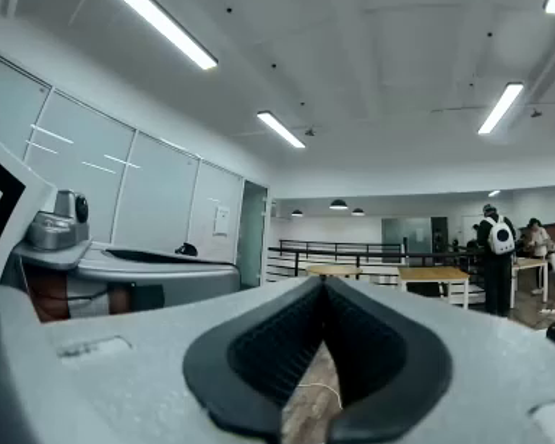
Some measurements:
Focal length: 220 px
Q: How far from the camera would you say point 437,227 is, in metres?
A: 5.428
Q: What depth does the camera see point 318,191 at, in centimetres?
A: 451.0
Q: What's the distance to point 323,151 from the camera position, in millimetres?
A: 4543
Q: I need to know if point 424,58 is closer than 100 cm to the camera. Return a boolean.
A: False
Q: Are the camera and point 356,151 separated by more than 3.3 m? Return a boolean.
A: True
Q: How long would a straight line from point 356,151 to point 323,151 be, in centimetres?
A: 75.6
